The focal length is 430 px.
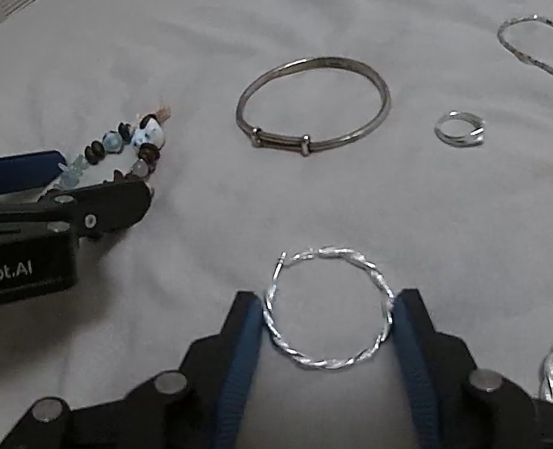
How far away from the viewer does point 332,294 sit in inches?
4.99

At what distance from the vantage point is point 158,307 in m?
0.139

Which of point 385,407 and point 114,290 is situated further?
point 114,290

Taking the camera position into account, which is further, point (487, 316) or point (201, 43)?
point (201, 43)

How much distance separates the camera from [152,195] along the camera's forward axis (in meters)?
0.174

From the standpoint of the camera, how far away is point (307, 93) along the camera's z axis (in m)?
0.189

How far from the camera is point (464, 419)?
7.0cm

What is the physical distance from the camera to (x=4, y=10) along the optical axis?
0.980m

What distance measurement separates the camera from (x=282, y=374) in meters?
0.116

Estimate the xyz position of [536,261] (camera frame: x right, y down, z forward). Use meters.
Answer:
(0.079, 0.013, 0.113)

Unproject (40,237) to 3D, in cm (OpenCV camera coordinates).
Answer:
(-6.6, 0.5, 10.5)

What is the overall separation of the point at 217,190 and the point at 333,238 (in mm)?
53

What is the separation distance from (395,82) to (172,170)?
0.108m

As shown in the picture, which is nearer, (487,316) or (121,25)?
(487,316)

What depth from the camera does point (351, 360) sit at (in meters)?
0.112

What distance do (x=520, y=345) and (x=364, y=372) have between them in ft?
0.146

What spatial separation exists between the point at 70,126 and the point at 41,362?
14.8 centimetres

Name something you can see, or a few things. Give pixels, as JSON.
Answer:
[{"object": "twisted silver hoop", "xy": [326, 310]}, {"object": "silver bangle", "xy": [313, 110]}, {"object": "small ring", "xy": [459, 129]}]
